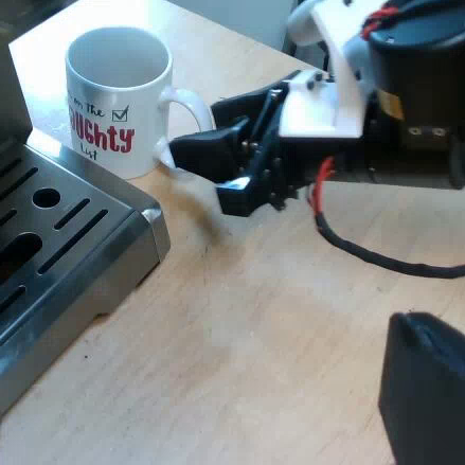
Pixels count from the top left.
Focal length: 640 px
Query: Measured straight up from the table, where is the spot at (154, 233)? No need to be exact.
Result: Its height is 4 centimeters.
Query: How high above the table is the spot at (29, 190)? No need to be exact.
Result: Its height is 6 centimeters.
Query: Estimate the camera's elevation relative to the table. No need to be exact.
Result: The camera is at 38 centimeters.
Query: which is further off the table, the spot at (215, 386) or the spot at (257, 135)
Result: It's the spot at (257, 135).
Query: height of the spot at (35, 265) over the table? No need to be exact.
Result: It's 6 centimeters up.
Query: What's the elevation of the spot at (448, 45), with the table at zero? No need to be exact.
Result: Its height is 22 centimeters.
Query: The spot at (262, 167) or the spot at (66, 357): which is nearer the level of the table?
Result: It's the spot at (66, 357).
